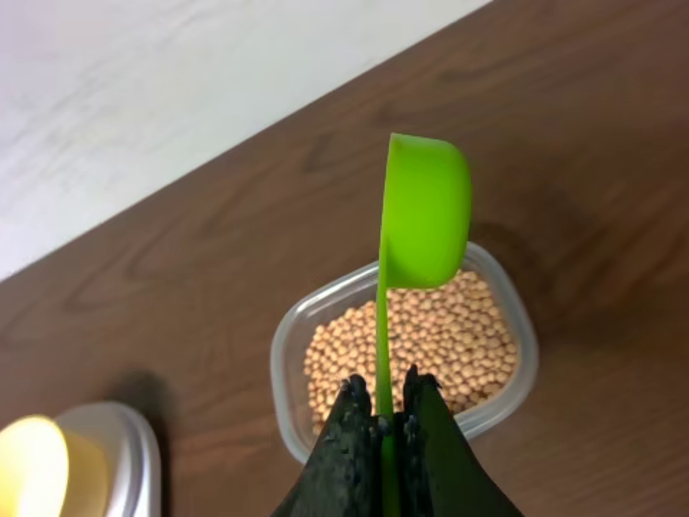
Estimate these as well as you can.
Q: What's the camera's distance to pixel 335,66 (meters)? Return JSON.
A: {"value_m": 0.520}
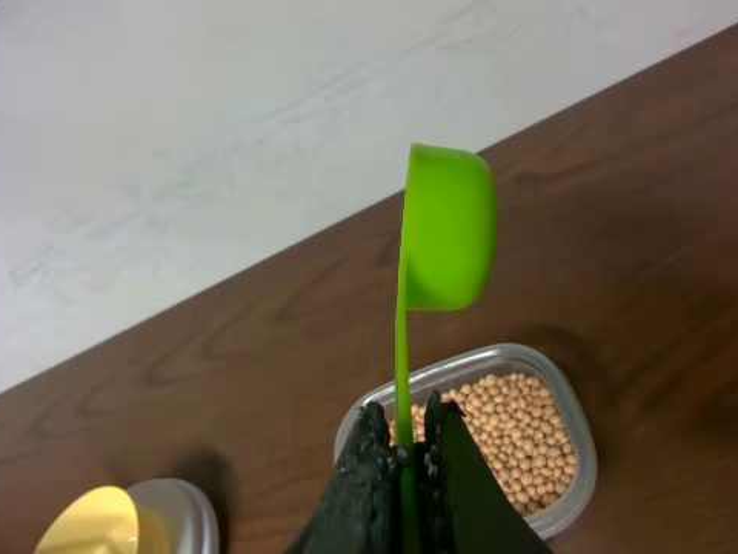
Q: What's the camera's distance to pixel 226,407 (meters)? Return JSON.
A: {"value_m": 0.529}
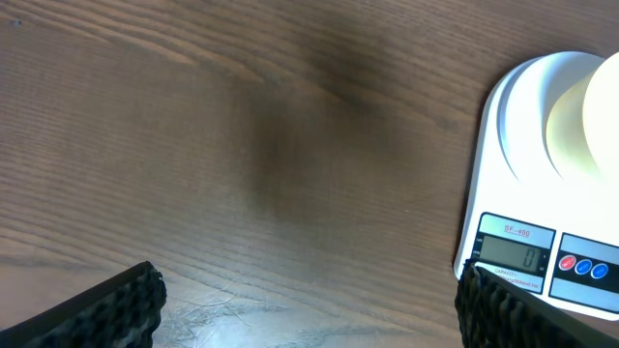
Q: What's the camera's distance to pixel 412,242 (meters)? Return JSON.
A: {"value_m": 0.270}
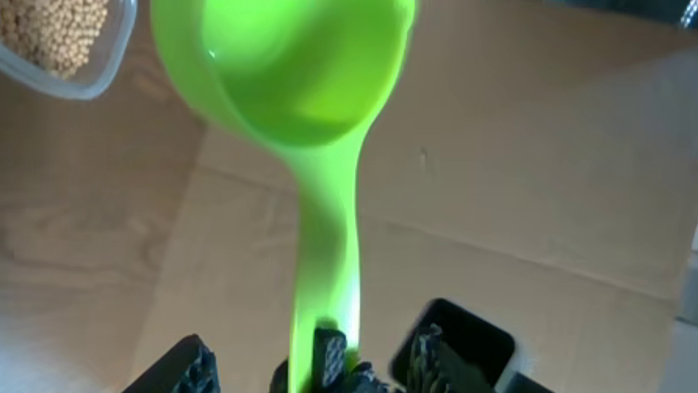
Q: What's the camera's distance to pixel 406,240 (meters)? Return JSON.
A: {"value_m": 0.779}
